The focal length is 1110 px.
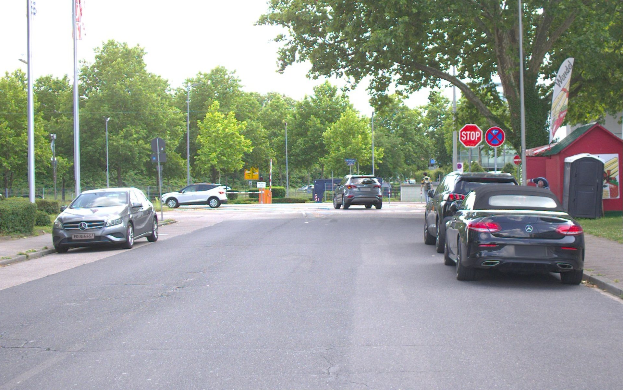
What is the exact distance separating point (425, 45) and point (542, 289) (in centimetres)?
3081

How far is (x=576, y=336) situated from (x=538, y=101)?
113 feet

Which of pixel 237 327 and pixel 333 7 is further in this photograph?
pixel 333 7

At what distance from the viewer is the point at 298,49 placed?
4821 centimetres

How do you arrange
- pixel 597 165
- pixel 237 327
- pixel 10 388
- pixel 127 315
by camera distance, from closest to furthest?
pixel 10 388, pixel 237 327, pixel 127 315, pixel 597 165

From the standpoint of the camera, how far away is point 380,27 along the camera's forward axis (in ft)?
148

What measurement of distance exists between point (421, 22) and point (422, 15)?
0.85 ft

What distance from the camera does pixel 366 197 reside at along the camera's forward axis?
53.4 metres

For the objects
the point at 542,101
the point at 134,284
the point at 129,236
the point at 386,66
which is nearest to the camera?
the point at 134,284

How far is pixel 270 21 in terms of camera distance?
154 ft

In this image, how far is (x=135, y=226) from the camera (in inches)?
1005

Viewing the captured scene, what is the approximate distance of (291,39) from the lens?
4892cm

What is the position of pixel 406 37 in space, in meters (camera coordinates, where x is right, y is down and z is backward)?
(3.41, -5.34, -38.92)

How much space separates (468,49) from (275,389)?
44.6m

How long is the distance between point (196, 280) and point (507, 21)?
1036 inches

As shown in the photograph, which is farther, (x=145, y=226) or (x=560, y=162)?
(x=560, y=162)

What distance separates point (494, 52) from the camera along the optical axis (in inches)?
1927

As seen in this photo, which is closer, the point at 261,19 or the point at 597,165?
the point at 597,165

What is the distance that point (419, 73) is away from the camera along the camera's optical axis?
152 ft

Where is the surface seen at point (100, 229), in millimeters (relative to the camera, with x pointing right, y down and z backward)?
(-4727, 868, -25154)

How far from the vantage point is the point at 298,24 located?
4778 cm

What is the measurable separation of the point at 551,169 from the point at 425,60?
949cm

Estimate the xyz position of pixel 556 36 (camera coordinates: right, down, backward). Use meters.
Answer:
(10.14, -6.28, -45.53)
